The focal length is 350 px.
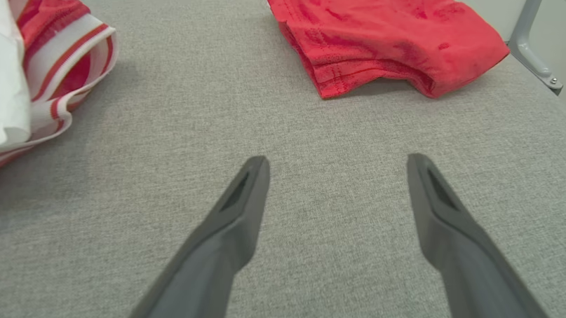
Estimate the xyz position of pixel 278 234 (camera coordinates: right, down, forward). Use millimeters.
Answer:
(-2, 39, 181)

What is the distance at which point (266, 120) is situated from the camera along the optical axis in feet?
0.756

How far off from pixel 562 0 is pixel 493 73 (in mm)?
2237

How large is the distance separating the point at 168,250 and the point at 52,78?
12.6 centimetres

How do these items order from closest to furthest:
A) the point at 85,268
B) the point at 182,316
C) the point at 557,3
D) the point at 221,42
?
the point at 182,316 < the point at 85,268 < the point at 221,42 < the point at 557,3

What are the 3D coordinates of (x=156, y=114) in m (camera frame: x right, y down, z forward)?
(-0.083, -0.029, 0.235)

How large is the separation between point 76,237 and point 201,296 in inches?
5.58

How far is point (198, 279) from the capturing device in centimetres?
7.3

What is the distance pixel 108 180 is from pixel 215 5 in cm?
22.2

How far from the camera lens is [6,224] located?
7.43 inches

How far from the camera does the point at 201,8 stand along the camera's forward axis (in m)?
0.345

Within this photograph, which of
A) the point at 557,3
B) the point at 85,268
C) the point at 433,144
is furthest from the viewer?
the point at 557,3

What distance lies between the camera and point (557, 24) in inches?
62.43

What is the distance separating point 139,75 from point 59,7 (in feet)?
0.221

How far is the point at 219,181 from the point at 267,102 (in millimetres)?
71

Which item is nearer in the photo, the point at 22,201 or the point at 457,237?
the point at 457,237

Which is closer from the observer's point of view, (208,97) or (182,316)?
(182,316)

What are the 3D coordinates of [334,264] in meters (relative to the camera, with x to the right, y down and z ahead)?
(0.026, 0.052, 0.171)

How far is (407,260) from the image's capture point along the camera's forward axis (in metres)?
0.170

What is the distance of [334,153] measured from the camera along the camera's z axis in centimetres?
21.2

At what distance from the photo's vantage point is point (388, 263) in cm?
17.0

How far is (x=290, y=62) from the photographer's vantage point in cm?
27.5
